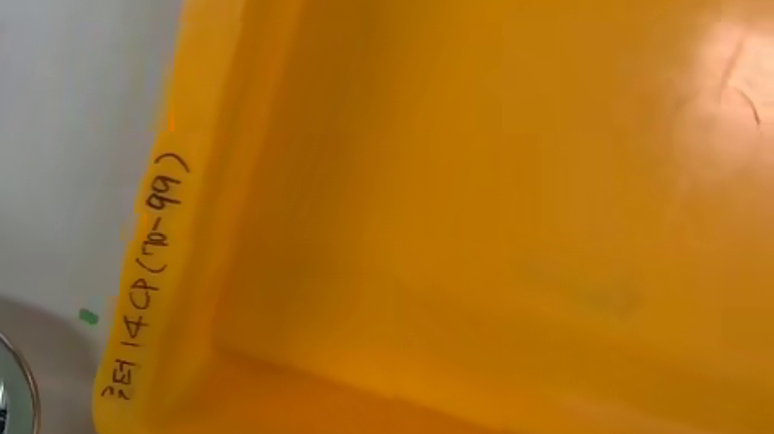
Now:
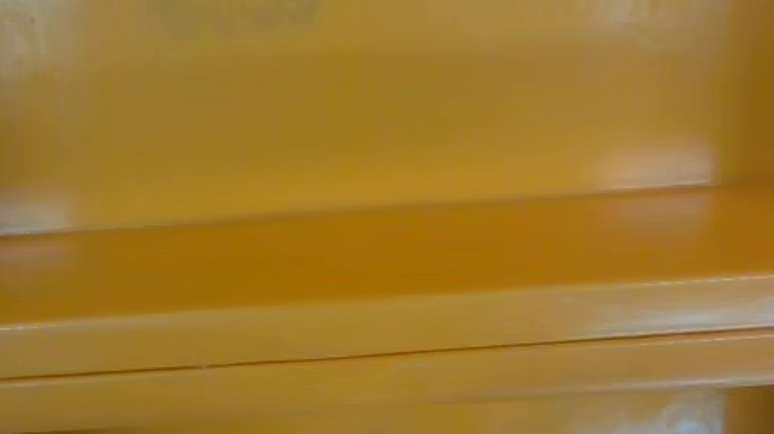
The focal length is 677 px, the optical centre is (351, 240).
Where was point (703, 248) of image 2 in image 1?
out of view
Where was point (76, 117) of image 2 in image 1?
[412, 314]
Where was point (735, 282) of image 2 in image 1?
out of view
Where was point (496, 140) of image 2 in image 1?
out of view
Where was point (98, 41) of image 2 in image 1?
[459, 270]
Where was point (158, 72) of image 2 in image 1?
[493, 309]
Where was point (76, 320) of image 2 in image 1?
out of view
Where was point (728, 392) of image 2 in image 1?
out of view
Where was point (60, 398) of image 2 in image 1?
out of view
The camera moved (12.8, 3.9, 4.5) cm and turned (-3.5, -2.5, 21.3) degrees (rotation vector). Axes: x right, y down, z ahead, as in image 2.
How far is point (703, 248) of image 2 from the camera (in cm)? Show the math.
Match in image 1: out of view, so can't triangulate
Depth: about 17.7 cm
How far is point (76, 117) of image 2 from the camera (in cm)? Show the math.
Match in image 1: (412, 314)
Lens distortion: small
Corrected for the turn = (412, 314) rotated by (3.5, 2.5, -21.3) degrees = (456, 241)
Parallax in x = 456 - 76 = 380 px
Pixels from centre = 456 - 351 = 105 px
Depth = (focal length * move right - pixels from centre * move ahead) / parallax = (677 * 12.8 - 105 * 4.5) / 380 = (8665.6 - 472.5) / 380 = 8193.1 / 380 = 21.6 cm
